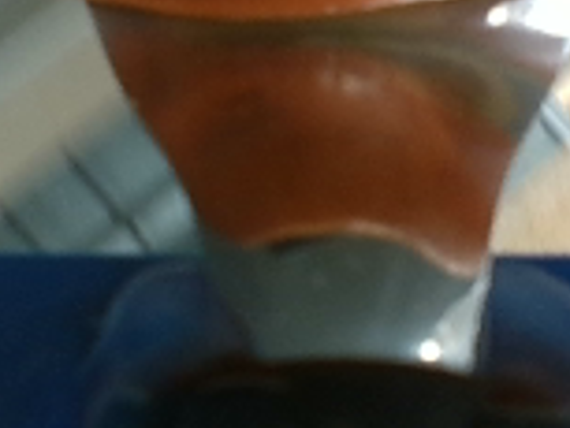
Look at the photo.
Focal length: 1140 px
(1) Please tell me the depth of the spot at pixel x=27, y=135 as seen from the camera. Measure in mm. Digits only.
Solution: 148
(2) How far is the spot at pixel x=54, y=61 from where the picture was taken (mm)? Digits only.
Solution: 141
(3) Of the two, the spot at pixel x=61, y=109 and the spot at pixel x=87, y=206, which is closest to the camera?
Solution: spot at pixel x=61, y=109
(4) Tell me how far into the scene the spot at pixel x=5, y=176 sits, measured from the camera. Measure in mm. Digits only.
Solution: 148
(5) Kindly provide the distance between the spot at pixel x=27, y=135 and the spot at pixel x=87, y=206. Measure in mm. Digits only.
Solution: 154
(6) How far apart are the spot at pixel x=54, y=61 and the spot at pixel x=5, y=176 in real space, point to point (mm)? Digits only.
Solution: 18
